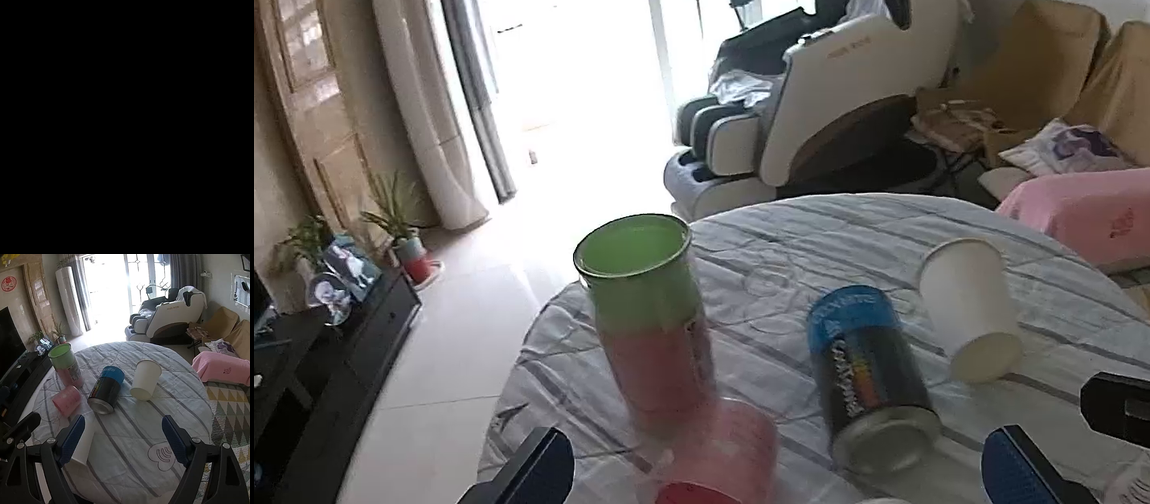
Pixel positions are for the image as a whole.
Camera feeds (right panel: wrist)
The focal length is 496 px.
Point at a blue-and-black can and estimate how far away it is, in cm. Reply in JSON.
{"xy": [869, 382], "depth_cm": 26.1}
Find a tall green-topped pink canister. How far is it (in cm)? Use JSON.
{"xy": [645, 329], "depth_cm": 26.0}
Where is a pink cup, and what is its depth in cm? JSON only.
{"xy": [717, 482], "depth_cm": 21.8}
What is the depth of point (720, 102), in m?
2.002
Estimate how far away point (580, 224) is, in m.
2.136
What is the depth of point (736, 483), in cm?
22.0
